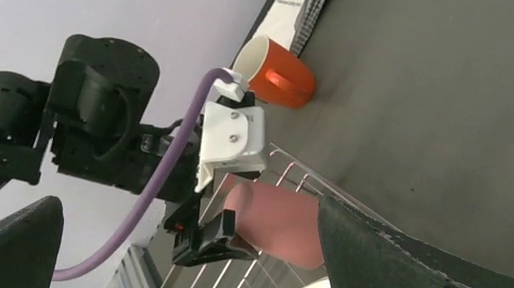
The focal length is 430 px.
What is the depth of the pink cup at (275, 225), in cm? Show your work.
Actual size ≈ 6.8 cm
Edges: (268, 253), (286, 188)
Apparent size = sqrt((286 - 268)^2 + (253 - 188)^2) = 67 px
Distance from the camera = focal length * actual size / apparent size = 430 * 6.8 / 67 = 43.6 cm
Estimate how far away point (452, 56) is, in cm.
44.1
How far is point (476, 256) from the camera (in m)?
0.345
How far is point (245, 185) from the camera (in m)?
0.427
